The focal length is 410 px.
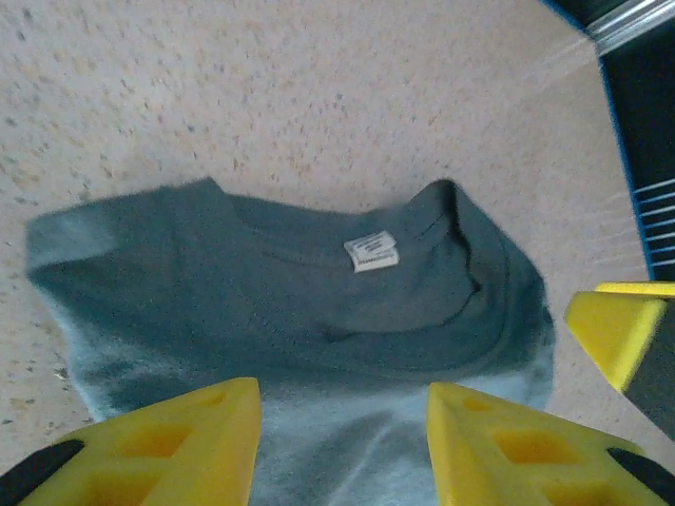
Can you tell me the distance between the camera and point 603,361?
147 mm

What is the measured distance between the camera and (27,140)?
16.8 cm

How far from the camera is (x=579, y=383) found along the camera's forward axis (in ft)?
1.24

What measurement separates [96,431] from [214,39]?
224mm

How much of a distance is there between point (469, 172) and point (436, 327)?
182 millimetres

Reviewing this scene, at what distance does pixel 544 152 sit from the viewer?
44.0 centimetres

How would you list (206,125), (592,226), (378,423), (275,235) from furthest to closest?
(592,226) > (206,125) > (275,235) > (378,423)

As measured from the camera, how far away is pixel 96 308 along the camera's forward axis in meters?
0.14

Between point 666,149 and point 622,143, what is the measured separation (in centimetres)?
5.3

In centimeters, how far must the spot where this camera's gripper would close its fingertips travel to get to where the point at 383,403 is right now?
8.5

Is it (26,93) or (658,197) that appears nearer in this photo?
(26,93)

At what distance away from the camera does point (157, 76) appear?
0.21 m

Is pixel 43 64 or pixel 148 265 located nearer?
pixel 148 265

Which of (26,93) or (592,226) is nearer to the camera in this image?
(26,93)

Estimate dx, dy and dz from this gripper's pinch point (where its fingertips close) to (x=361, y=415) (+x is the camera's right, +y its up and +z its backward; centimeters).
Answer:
(0.8, -3.2, -7.3)

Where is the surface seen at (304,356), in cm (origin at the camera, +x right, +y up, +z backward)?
(-1.4, -4.3, -16.8)

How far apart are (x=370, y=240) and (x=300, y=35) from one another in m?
0.16

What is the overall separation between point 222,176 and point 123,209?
0.06 metres

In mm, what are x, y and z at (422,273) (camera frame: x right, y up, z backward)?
(46, -12, -225)

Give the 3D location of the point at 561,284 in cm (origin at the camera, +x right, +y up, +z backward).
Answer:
(22.0, -3.1, -39.9)

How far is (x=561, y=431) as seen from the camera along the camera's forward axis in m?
0.07

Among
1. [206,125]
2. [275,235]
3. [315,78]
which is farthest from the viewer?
[315,78]

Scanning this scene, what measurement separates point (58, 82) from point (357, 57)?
193 millimetres

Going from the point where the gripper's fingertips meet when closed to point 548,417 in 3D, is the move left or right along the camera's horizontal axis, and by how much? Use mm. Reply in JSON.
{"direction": "right", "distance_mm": 36}

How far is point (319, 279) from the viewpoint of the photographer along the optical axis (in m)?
0.19

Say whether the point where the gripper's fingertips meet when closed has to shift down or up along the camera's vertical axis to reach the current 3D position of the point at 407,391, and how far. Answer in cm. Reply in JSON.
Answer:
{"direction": "down", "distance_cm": 2.6}

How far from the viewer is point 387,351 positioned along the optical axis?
0.19 m
